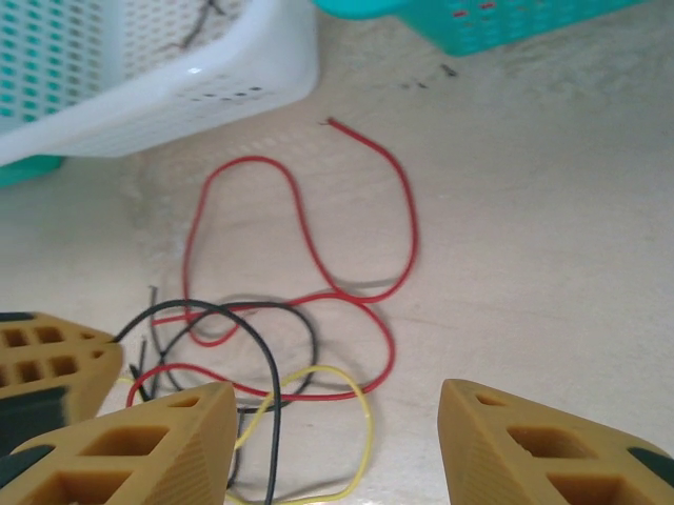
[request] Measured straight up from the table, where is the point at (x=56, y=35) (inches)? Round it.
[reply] 2
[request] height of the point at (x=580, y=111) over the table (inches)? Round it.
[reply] 0
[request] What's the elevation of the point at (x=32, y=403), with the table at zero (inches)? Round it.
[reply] 5
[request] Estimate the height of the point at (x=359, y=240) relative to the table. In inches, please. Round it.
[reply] 0
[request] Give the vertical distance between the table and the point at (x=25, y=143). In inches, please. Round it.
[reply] 4
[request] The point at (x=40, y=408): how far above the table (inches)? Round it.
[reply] 5
